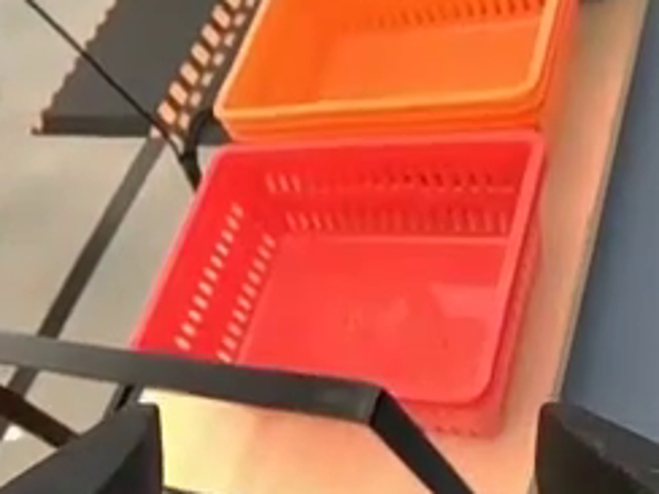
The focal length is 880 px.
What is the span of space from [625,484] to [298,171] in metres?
0.313

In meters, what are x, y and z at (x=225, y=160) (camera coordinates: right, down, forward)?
(-0.048, -0.039, 0.402)

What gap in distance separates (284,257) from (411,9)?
0.147 m

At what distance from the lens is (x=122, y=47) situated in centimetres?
251.7

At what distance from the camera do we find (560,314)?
1.201 feet

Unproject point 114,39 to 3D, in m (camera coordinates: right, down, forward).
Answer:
(-0.634, -0.609, 2.564)

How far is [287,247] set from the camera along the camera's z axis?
1.398ft

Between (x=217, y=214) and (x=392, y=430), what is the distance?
0.690 ft

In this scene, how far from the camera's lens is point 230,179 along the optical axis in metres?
0.407

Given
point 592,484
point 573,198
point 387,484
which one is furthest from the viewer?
point 573,198

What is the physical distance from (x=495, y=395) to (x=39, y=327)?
1.866 metres

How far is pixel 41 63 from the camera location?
2.806 metres

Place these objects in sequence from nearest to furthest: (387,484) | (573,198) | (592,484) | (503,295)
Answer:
(592,484) → (503,295) → (387,484) → (573,198)

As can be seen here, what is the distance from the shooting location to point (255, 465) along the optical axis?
1.244 feet

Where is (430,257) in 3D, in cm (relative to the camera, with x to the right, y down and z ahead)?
(4.5, 0.5, 39.9)

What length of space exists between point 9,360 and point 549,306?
217 mm

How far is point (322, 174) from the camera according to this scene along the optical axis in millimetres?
386

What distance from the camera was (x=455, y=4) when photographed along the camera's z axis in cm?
45.1

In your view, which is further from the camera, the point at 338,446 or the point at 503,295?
the point at 338,446

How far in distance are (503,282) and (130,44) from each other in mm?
2364

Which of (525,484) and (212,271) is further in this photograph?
(212,271)

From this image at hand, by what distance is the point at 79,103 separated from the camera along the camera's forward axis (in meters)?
2.511

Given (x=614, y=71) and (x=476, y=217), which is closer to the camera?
(x=476, y=217)
